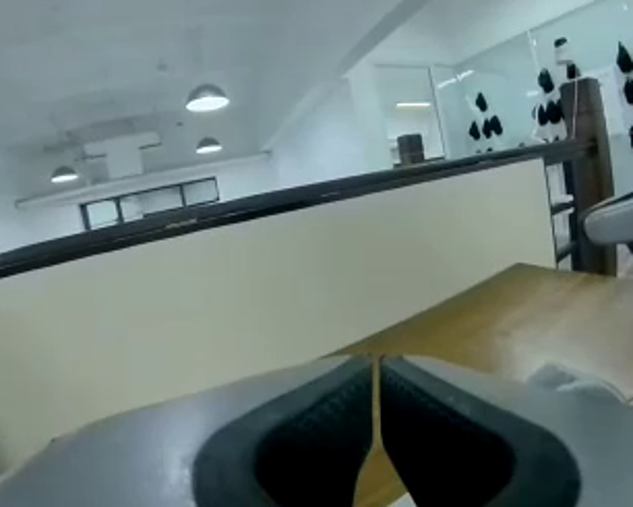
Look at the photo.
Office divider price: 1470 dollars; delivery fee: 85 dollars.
depth of the surface at (x=441, y=203)
Measure in cm. Format: JSON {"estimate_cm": 56}
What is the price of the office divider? The office divider costs 1470 dollars.
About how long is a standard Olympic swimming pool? 50 metres
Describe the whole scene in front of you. You are looking across a wooden surface towards a cream-coloured panel with a dark top edge, in a bright white room. Dome-shaped lamps hang from the ceiling, and dark shapes decorate the wall on the right. Your gripper's dark fingers are at the bottom of the view.
Which of these is closer to the viewer: the surface at (x=578, y=92) or the beige partition at (x=178, y=301)? Format: JSON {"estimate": "beige partition at (x=178, y=301)"}
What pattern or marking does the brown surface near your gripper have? A wood grain look
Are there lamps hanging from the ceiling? Yes, there are.
Could you check if the surface at (x=131, y=32) is closer to the camera than 100 centimetres? Format: JSON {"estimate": false}
